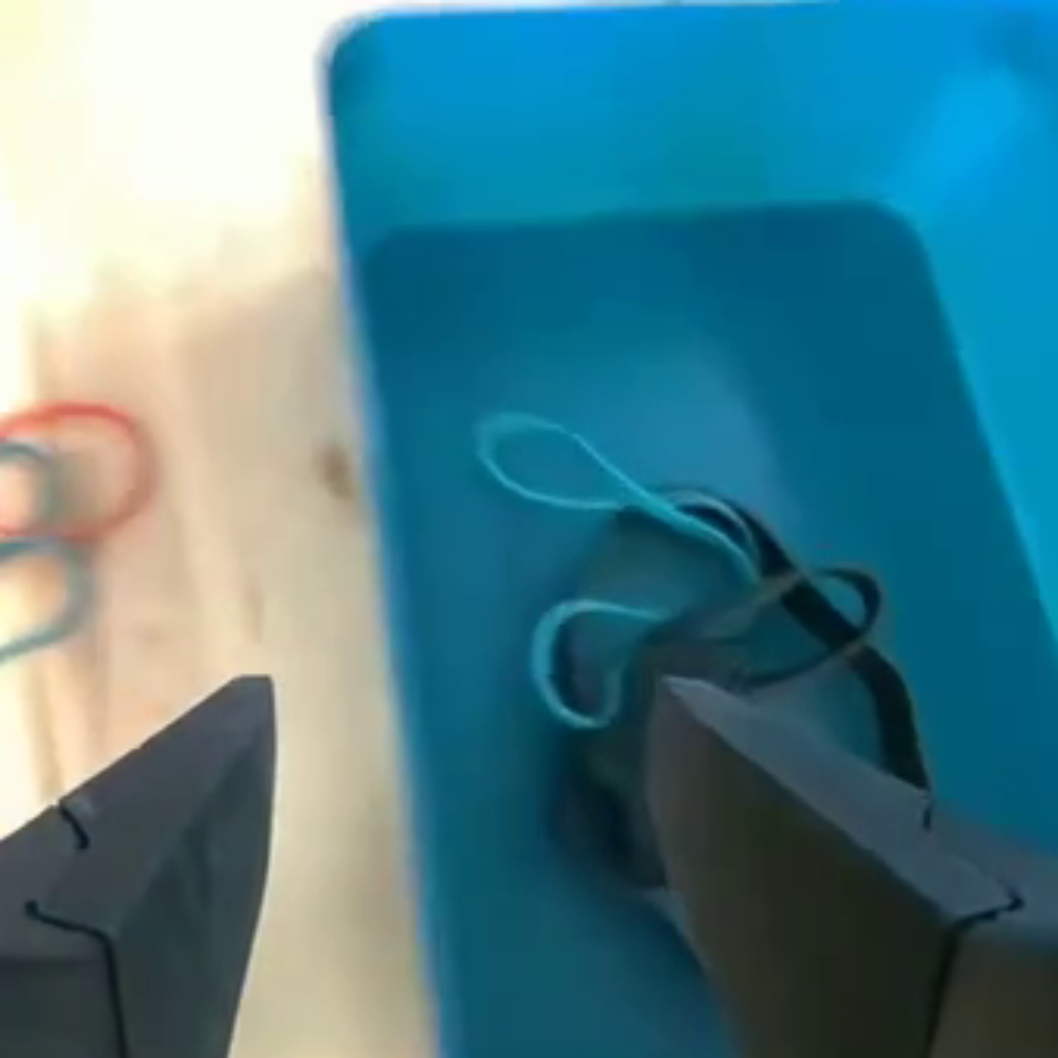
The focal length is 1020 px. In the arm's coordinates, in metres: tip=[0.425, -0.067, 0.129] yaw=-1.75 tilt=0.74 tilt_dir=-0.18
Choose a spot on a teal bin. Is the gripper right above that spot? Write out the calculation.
Teal bin: pixel (769, 235)
Spot straight below the gripper: (431, 854)
Offset right in the picture ≈ 0.102 m
Offset up in the picture ≈ 0.174 m
Picture right, in the arm's axes = (cos(yaw), sin(yaw)) = (cos(-1.75), sin(-1.75)) = (-0.178, -0.984)
Picture up, in the arm's axes = (-sin(yaw), cos(yaw)) = (0.984, -0.178)
Move = offset right × picture right + offset up × picture up = 0.102 × (-0.178, -0.984) + 0.174 × (0.984, -0.178) = (0.153, -0.131) m
Target = tip + move = (0.425, -0.067) + (0.153, -0.131) = (0.578, -0.198) m
Distance to move = √(0.153² + (-0.131)²) = 0.201 m
Lined up (within 0.02 m)? 0.201 ≥ 0.02, so no
